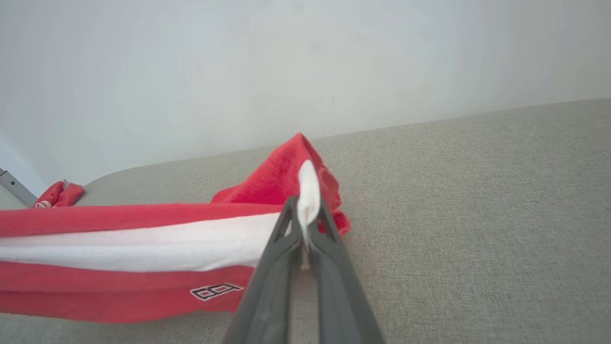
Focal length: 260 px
1. closest to cam between the surface at [523, 165] and the surface at [409, 116]?
The surface at [523, 165]
2. Say which is more distant from the camera: the surface at [484, 288] or the surface at [435, 46].
The surface at [435, 46]
3. How far from the camera would you say the surface at [126, 87] is? [cm]
62.5 cm
4. Which is farther from the spot the photo was taken from, the surface at [527, 88] or the surface at [169, 17]?
The surface at [169, 17]
